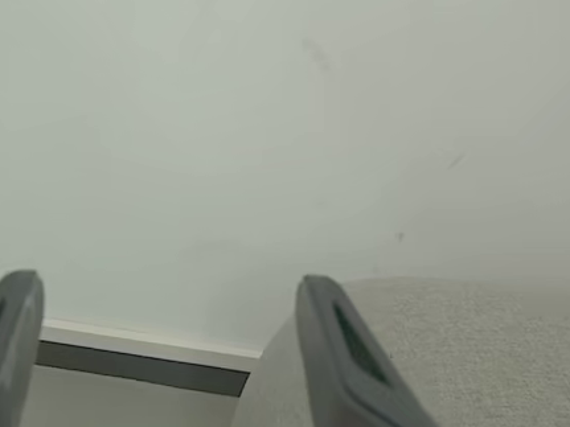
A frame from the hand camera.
Give me the direct distance from the spot at [103, 345] to the spot at [277, 230]. I need it in cm. Answer: Close to 25.8 centimeters.
How much distance separates the camera from the spot at [374, 242], in cm? Answer: 73.3 centimeters or so.
Estimate the real-world distance between the spot at [374, 242] and the spot at [344, 0]. I need it in cm. Answer: I'd say 25.9 centimeters.
Checking: how far is the spot at [251, 269] from my camera right now, in cm? Answer: 73.7 centimeters, roughly.
